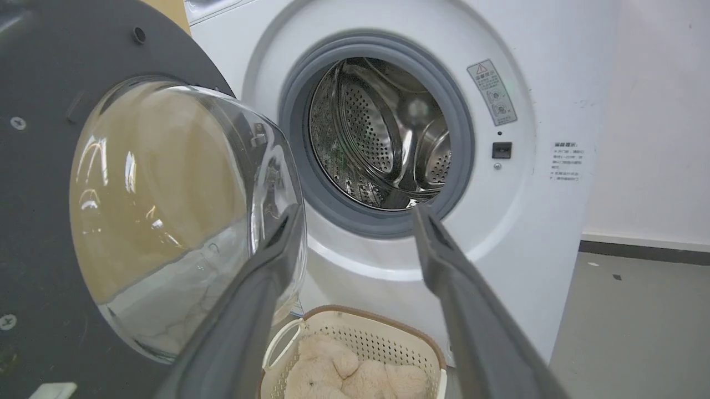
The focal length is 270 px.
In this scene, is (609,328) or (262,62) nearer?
(262,62)

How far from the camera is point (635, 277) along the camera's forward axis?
686 millimetres

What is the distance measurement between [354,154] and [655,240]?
2.901 feet

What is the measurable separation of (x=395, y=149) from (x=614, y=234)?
0.67 meters

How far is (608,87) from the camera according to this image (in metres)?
0.26

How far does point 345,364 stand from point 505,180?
0.41m

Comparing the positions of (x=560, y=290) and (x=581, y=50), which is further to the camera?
(x=560, y=290)

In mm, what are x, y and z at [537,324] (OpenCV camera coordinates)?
(290, 197, 415)

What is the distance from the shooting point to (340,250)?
562 millimetres

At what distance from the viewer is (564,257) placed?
0.35m

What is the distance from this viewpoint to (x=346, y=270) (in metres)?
0.56

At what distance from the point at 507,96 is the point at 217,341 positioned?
36.9 centimetres

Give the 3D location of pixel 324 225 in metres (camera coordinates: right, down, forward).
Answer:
(-0.058, 0.055, 0.555)

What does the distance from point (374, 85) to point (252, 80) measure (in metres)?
0.40

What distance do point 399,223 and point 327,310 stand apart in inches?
10.35

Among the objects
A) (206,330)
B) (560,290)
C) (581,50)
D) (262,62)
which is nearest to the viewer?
(206,330)

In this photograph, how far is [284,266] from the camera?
86 mm

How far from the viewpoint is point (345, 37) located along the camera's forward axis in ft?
1.23

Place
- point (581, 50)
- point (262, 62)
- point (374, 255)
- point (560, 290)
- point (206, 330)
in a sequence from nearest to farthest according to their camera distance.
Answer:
point (206, 330) → point (581, 50) → point (560, 290) → point (262, 62) → point (374, 255)

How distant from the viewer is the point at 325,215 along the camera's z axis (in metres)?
0.54

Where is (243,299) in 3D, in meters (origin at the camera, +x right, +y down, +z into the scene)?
(-0.028, 0.026, 0.070)

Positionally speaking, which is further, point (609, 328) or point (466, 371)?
point (609, 328)

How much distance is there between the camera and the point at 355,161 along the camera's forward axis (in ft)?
2.86
